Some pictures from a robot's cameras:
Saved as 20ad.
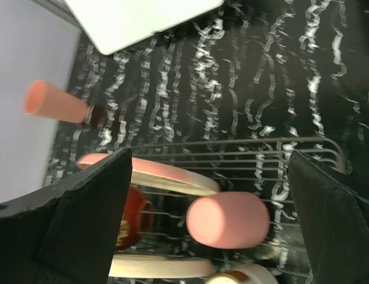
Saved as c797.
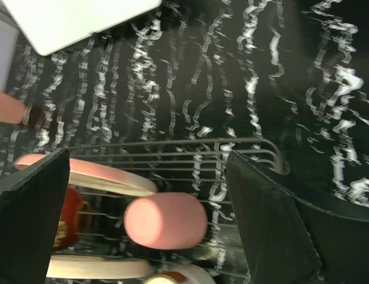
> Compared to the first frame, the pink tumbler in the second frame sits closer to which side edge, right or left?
left
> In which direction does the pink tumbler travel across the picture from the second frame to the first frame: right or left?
right
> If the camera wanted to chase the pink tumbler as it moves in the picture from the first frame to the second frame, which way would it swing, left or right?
left
